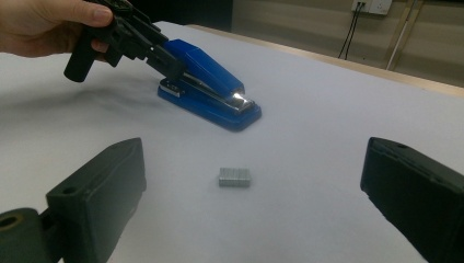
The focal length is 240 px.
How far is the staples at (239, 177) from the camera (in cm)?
18.2
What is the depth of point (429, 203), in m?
0.060
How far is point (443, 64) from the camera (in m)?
1.123
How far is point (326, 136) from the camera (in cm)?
23.3
